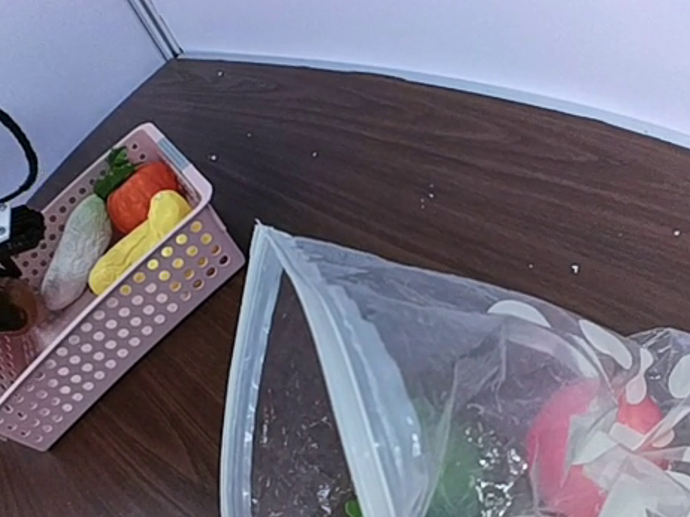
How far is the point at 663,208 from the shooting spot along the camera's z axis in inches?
12.99

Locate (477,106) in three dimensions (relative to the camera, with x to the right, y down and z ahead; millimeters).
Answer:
(126, -148, 466)

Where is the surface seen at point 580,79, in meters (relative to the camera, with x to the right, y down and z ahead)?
(0.212, -0.168, 0.413)

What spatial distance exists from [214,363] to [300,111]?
1.013 ft

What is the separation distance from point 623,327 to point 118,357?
389 mm

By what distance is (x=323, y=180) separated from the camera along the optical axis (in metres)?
0.47

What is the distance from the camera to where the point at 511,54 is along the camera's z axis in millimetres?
444

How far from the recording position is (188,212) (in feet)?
1.33

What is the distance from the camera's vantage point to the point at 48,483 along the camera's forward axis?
1.225 feet

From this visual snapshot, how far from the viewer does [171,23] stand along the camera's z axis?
0.81 metres

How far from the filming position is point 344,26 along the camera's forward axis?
56.0cm

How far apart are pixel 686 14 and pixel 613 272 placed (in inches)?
8.49

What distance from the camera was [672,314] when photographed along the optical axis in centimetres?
28.2

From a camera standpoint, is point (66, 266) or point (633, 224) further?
point (66, 266)

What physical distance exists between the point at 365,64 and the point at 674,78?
35.6 cm

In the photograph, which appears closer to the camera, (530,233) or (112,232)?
(530,233)

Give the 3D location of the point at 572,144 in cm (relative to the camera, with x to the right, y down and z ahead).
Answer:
(19.4, -10.1, 39.9)

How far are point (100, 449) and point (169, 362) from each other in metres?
0.10

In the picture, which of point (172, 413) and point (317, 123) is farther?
point (317, 123)

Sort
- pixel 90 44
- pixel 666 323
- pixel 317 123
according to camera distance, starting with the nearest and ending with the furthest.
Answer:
pixel 666 323 < pixel 317 123 < pixel 90 44

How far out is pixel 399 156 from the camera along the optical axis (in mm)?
458

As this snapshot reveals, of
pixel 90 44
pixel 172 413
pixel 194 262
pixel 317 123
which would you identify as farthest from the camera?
pixel 90 44

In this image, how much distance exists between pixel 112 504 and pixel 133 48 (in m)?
0.78
